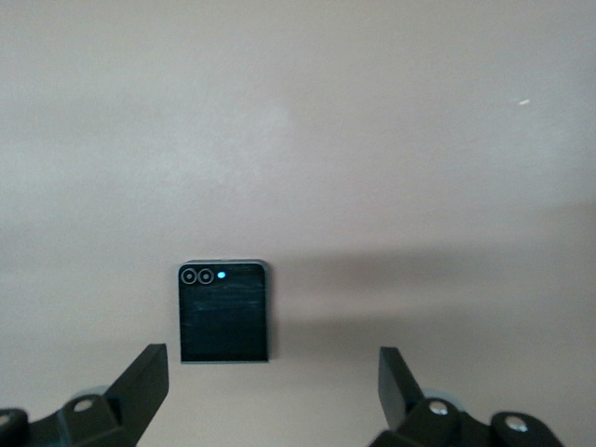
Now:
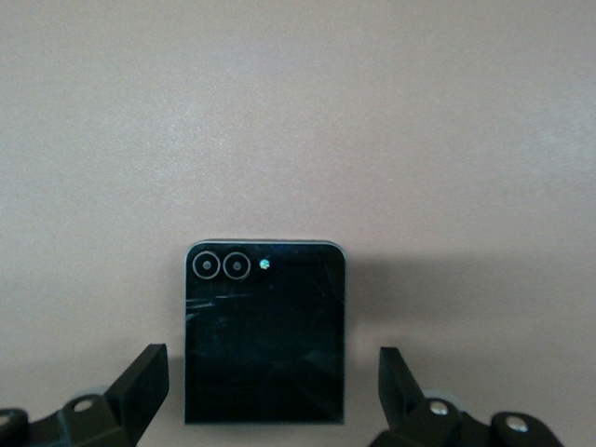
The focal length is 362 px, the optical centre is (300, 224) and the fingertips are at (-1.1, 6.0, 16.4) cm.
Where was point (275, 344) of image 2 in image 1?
[232, 319]
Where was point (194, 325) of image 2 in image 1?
[183, 309]
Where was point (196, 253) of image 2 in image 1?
[183, 270]
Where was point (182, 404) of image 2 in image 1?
[178, 354]
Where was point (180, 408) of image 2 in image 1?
[177, 356]
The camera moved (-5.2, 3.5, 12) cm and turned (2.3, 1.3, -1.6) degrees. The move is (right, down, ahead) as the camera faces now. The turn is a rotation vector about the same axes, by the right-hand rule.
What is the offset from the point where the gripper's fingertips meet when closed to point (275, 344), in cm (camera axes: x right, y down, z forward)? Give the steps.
Match in image 1: (232, 319)
Lens distortion: small
Without the rotation = (232, 319) rotated by (-2.3, -1.3, 1.6) degrees = (220, 333)
Disparity in x = 220 − 275 = -55 px
Pixels from centre = 220 − 300 = -80 px
Depth = (focal length × move right − pixels from centre × move ahead) / disparity = (362 × (-5.2) − (-80) × 12) / (-55) = (-1882.4 − (-960)) / (-55) = -922.4 / (-55) = 16.8 cm
Right of the camera = (x − centre x) × depth / focal length = (275 − 300) × 16.8 / 362 = -1.2 cm
Down from the camera = (y − centre y) × depth / focal length = (344 − 224) × 16.8 / 362 = 5.6 cm
From the fingertips = (right, down, depth) − fingertips = (-1.2, 5.6, 16.8) − (-1.1, 6.0, 16.4) = (-0.1, -0.4, 0.4) cm
Between the fingers? yes
